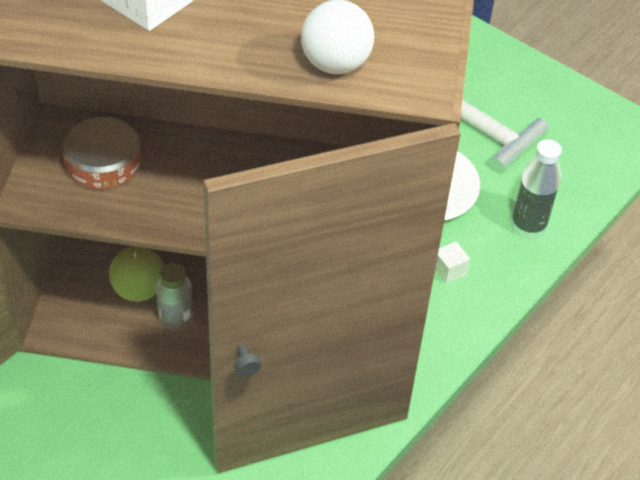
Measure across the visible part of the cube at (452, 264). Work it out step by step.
Actual size ≈ 4.3 cm
Edges: (444, 247), (458, 277)
Size in the image = √((458 − 444)² + (277 − 247)²) = 33 px
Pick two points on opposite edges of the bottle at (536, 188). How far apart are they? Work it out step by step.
Actual size ≈ 4.8 cm
Edges: (520, 184), (555, 194)
Size in the image = √((555 − 520)² + (194 − 184)²) = 36 px
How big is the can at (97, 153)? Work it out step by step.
Actual size ≈ 8.4 cm
Edges: (63, 153), (140, 153)
Size in the image = 140 − 63 = 77 px
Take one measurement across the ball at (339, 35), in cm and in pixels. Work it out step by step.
Actual size ≈ 6.4 cm
Edges: (305, 52), (369, 21)
Size in the image = √((369 − 305)² + (52 − 21)²) = 71 px
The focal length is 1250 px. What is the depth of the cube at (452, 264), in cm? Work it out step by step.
Distance from the camera = focal length × actual size ÷ size in the image = 1250 × 4.3 ÷ 33 = 162.9 cm
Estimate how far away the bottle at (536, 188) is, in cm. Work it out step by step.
Distance from the camera = focal length × actual size ÷ size in the image = 1250 × 4.8 ÷ 36 = 166.7 cm
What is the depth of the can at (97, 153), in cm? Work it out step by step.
Distance from the camera = focal length × actual size ÷ size in the image = 1250 × 8.4 ÷ 77 = 136.4 cm
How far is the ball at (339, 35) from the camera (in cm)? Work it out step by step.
Distance from the camera = focal length × actual size ÷ size in the image = 1250 × 6.4 ÷ 71 = 112.7 cm
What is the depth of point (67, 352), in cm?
153.5
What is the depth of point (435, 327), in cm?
159.4
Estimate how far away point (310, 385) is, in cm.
136.6
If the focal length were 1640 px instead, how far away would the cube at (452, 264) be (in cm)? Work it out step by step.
Distance from the camera = focal length × actual size ÷ size in the image = 1640 × 4.3 ÷ 33 = 213.7 cm
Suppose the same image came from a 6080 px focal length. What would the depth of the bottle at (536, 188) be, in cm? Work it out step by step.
Distance from the camera = focal length × actual size ÷ size in the image = 6080 × 4.8 ÷ 36 = 810.7 cm
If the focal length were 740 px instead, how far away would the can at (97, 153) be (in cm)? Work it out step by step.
Distance from the camera = focal length × actual size ÷ size in the image = 740 × 8.4 ÷ 77 = 80.7 cm
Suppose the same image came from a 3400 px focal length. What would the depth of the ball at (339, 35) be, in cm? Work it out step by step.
Distance from the camera = focal length × actual size ÷ size in the image = 3400 × 6.4 ÷ 71 = 306.5 cm
